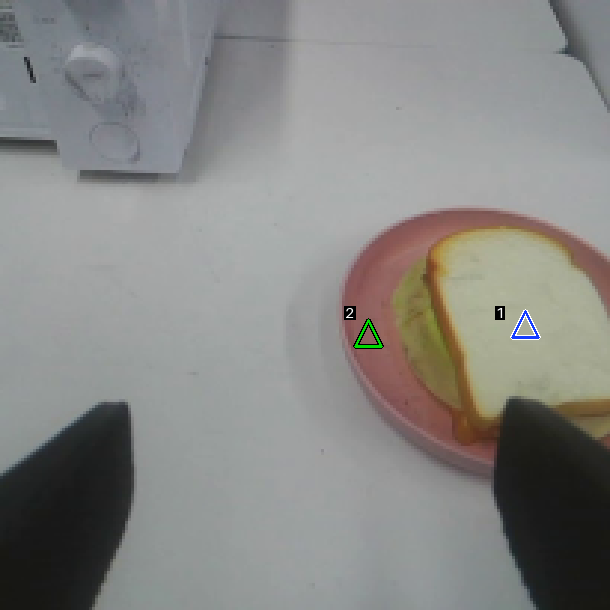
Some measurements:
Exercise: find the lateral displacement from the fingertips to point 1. right by 13.1 centimeters
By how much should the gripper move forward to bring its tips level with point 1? 24.3 centimeters
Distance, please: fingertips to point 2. 30.7 centimeters
